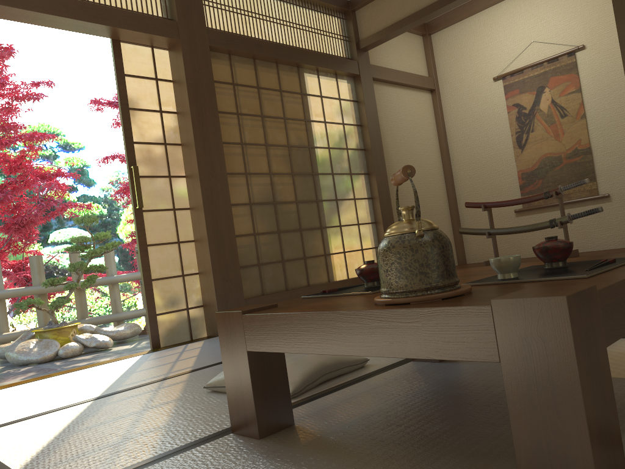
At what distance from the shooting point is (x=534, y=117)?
18.5 ft

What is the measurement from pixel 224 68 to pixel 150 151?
3.23 ft

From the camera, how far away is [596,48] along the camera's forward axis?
5.19 m

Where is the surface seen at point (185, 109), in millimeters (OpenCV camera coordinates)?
(-958, -945, 4077)

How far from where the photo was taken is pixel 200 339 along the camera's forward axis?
394 centimetres

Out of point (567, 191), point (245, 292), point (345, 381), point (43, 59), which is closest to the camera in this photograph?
point (345, 381)

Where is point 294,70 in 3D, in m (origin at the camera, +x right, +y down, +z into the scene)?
(-0.17, -1.50, 4.97)

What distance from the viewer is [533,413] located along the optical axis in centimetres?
90

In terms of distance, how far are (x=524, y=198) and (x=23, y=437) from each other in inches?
173

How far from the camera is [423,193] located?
20.0 ft

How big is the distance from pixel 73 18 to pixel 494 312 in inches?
140

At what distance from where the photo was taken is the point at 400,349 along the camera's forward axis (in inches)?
42.9

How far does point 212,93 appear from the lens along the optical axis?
419 centimetres

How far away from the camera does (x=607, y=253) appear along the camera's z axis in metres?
4.76

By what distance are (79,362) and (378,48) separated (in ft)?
14.0

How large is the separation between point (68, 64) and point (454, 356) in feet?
34.4

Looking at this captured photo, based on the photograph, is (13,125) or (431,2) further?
(13,125)

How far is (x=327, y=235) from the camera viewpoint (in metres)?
4.98

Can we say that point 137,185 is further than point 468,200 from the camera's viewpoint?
No

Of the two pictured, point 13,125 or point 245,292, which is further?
point 13,125

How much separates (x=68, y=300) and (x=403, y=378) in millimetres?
4182

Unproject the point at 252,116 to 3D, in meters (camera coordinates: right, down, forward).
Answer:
(-0.51, -0.99, 4.55)

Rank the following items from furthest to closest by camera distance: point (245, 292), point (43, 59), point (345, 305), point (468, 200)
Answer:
point (43, 59), point (468, 200), point (245, 292), point (345, 305)
